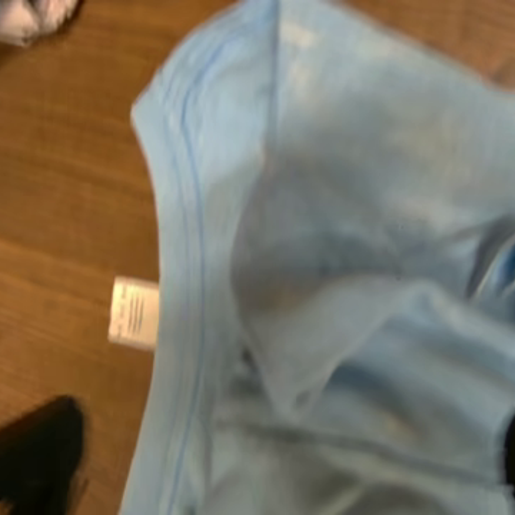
* **remaining stroke from the fingertips to the white care label at (x=135, y=293) (inches):** 4.0
* **the white care label at (x=135, y=293) L/R of the jaws:** left
